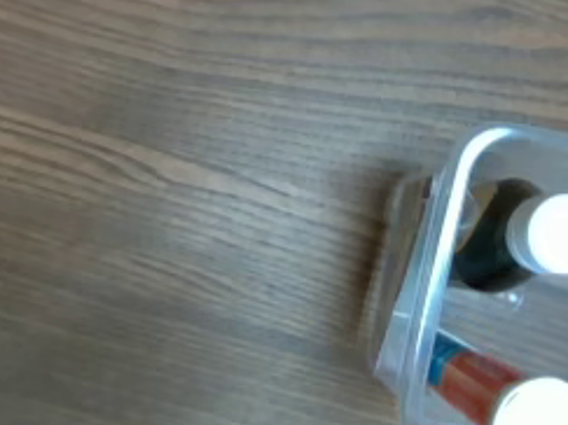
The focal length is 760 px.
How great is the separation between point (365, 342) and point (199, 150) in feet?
0.42

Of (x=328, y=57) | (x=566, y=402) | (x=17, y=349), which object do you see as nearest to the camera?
(x=566, y=402)

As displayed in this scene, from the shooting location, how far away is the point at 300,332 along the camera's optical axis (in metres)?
0.38

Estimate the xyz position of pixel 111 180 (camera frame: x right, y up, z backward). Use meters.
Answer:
(-0.084, 0.015, -0.364)

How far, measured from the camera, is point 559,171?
1.306ft

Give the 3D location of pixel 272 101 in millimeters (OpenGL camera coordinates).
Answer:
(-7, 54, -378)

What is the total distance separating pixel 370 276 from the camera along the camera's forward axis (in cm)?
38.5

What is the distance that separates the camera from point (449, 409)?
12.59 inches

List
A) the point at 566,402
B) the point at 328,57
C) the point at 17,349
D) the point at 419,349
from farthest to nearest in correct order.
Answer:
the point at 328,57 → the point at 17,349 → the point at 419,349 → the point at 566,402

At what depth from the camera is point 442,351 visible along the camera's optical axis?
0.33 m

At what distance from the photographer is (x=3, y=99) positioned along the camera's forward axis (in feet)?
1.17

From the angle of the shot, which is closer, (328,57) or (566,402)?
(566,402)

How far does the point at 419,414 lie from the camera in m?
0.29

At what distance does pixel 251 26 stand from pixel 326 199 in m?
0.09

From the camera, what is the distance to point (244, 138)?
375 mm

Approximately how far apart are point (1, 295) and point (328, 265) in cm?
16.0

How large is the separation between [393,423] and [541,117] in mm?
174

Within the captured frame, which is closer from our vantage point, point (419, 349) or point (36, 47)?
point (419, 349)

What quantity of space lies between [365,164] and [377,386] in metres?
0.11

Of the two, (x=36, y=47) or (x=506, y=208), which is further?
(x=36, y=47)

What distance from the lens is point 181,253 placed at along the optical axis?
0.37m

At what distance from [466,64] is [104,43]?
181 mm

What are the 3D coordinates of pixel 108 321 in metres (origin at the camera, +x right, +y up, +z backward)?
(-0.086, -0.053, -0.363)
